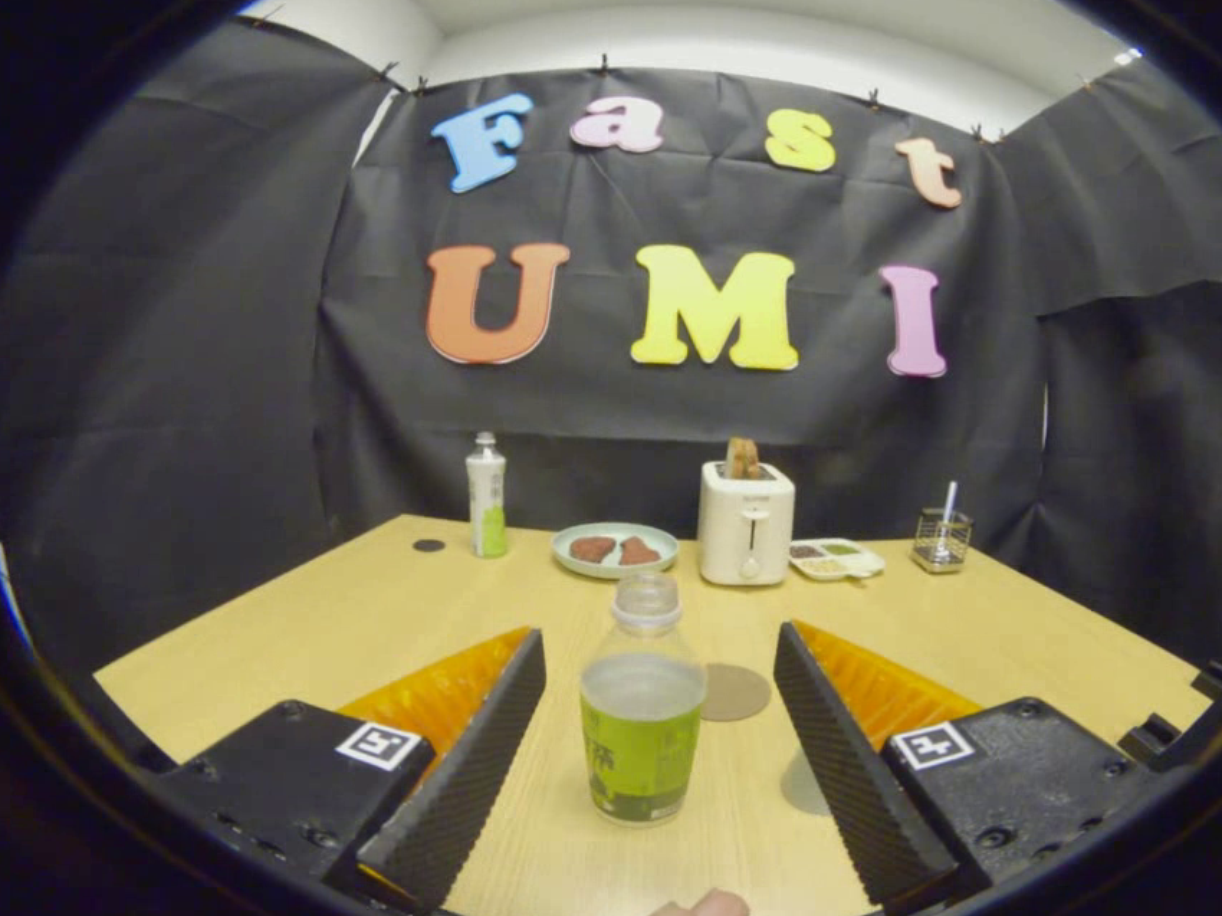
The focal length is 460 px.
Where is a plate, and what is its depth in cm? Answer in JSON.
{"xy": [614, 550], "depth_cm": 73.6}
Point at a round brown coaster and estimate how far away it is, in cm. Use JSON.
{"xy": [735, 692], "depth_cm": 36.0}
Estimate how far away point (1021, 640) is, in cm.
39.8
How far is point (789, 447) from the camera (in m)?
0.931
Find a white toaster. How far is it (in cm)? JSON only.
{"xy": [746, 522], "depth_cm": 61.0}
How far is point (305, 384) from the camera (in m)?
0.739
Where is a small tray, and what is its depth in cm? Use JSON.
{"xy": [835, 558], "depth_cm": 70.9}
